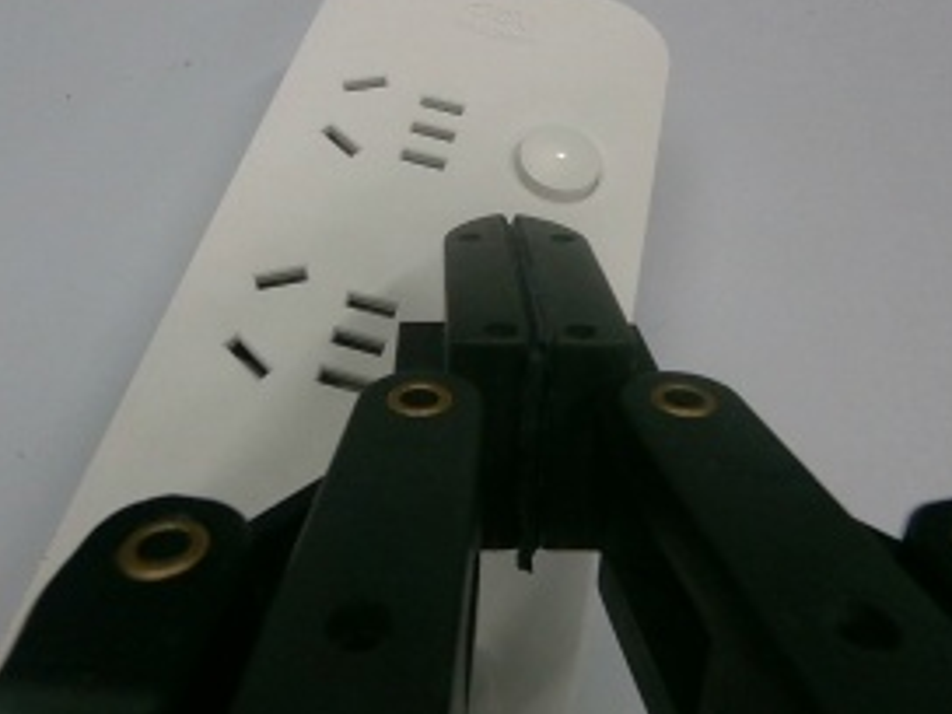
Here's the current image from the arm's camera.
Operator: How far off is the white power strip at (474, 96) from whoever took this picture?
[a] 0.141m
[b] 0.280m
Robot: [a]
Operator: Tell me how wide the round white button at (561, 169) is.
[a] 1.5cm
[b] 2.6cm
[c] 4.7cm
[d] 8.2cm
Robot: [a]
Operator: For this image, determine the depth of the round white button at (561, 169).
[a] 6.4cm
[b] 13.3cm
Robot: [b]
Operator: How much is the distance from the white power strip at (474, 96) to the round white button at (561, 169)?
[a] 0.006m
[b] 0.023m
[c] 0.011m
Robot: [b]
